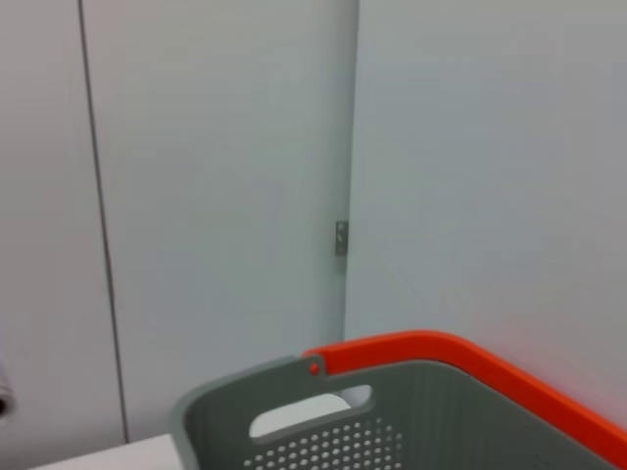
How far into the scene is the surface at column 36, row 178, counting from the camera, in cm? approx. 53.3 cm
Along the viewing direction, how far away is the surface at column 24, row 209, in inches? approx. 21.1 in
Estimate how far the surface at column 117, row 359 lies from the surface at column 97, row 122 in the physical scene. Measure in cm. approx. 24.6 cm
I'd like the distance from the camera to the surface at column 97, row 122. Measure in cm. approx. 54.0 cm
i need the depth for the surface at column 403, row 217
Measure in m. approx. 0.592 m
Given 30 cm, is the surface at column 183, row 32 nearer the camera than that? no
